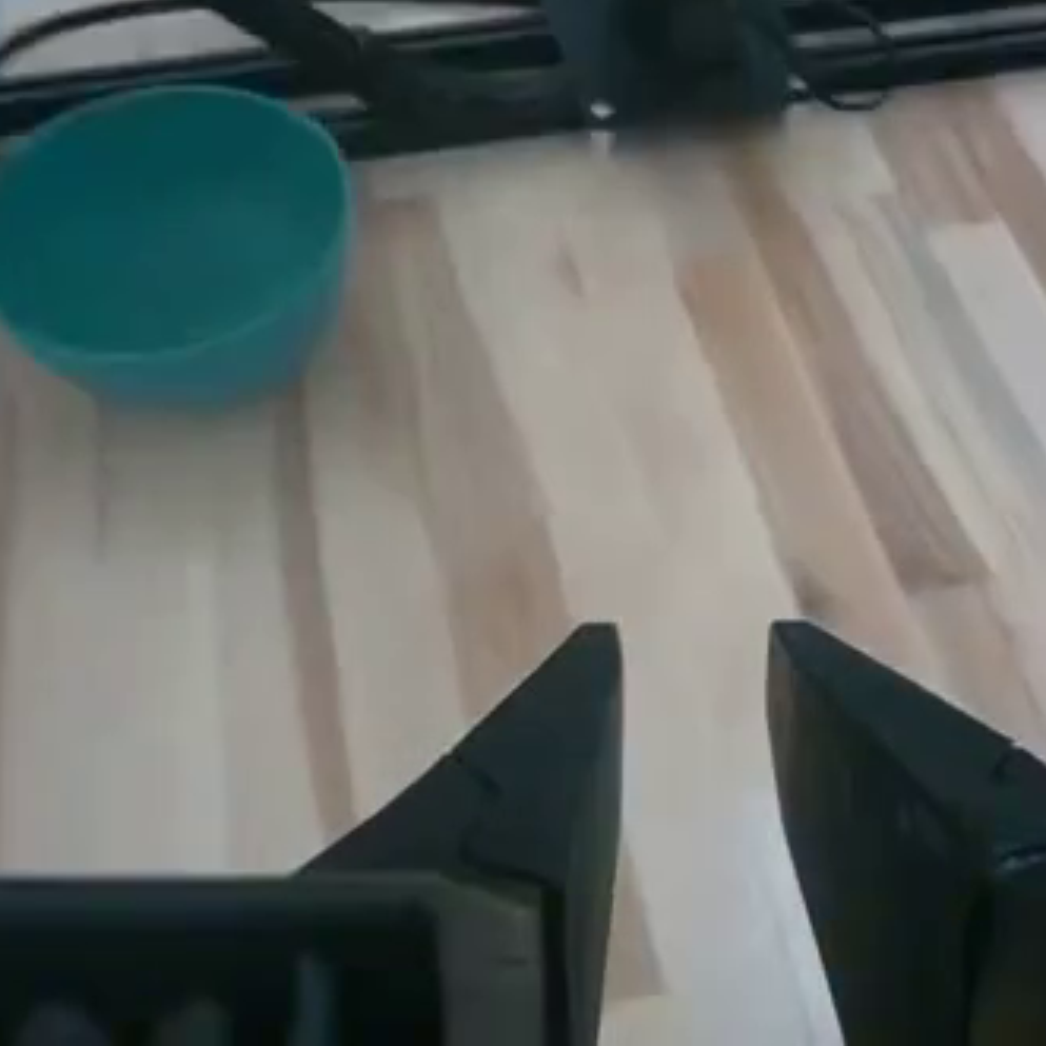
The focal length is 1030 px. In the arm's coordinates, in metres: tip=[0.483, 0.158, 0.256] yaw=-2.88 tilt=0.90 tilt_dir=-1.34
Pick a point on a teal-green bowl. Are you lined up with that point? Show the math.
Teal-green bowl: pixel (153, 238)
Spot straight below the gripper: (592, 954)
Gap right in the image: about -0.199 m
Gap up in the image: about 0.290 m
Image right, in the arm's axes = (cos(yaw), sin(yaw)) = (cos(-2.88), sin(-2.88)) = (-0.966, -0.259)
Image up, in the arm's axes = (-sin(yaw), cos(yaw)) = (0.259, -0.966)
Move = gap right * image right + gap up * image up = -0.199 * (-0.966, -0.259) + 0.290 * (0.259, -0.966) = (0.267, -0.229) m
New position = tip + move = (0.483, 0.158) + (0.267, -0.229) = (0.750, -0.071) m
Distance to move = sqrt(0.267^2 + (-0.229)^2) = 0.352 m
Lined up (within 0.02 m)? 0.352 >= 0.02, so no
